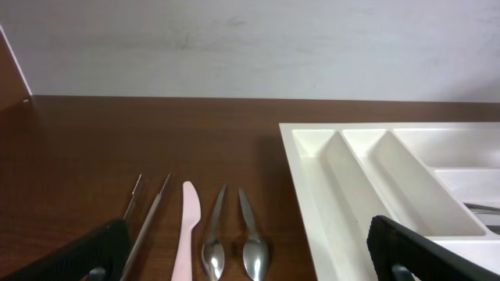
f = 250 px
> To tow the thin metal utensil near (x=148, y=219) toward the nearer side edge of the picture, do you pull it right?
No.
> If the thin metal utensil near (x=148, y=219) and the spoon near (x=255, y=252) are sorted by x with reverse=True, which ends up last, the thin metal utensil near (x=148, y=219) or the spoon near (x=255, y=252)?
The thin metal utensil.
